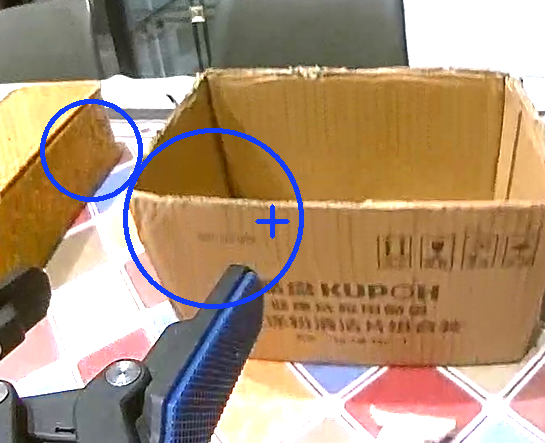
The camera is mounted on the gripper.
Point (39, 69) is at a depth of ninety centimetres.
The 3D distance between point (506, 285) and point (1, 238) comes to forty centimetres.
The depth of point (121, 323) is forty centimetres.
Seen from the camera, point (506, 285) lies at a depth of twenty-five centimetres.
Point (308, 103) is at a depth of thirty-six centimetres.
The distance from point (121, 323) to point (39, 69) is seventy-one centimetres.
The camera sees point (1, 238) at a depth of forty centimetres.
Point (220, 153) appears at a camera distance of forty-one centimetres.
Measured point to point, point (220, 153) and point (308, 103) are nine centimetres apart.
